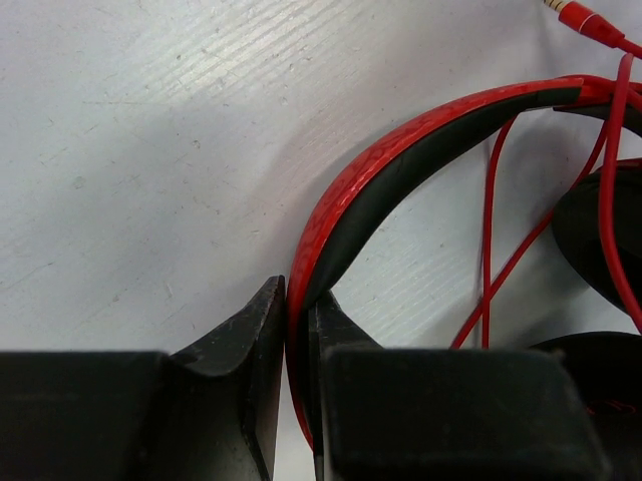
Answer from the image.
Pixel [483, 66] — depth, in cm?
15.5cm.
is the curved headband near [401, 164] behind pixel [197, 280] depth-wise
Nope.
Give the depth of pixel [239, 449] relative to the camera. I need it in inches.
2.5in.
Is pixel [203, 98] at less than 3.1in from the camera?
Nope.
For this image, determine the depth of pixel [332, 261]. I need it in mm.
109mm.
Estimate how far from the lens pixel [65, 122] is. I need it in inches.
4.9in.
